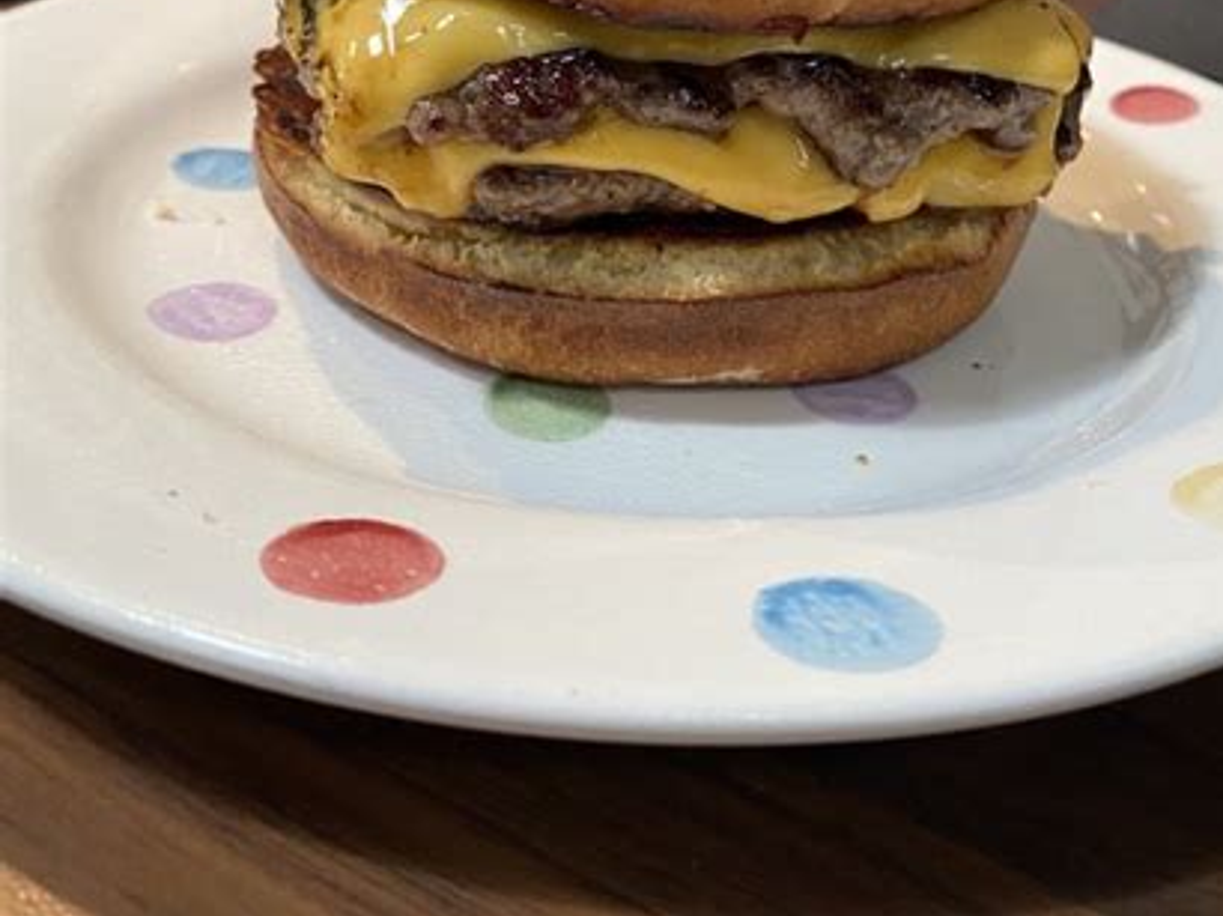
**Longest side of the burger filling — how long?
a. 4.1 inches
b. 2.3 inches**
a. 4.1 inches

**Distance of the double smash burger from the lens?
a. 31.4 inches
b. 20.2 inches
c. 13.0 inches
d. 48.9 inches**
c. 13.0 inches

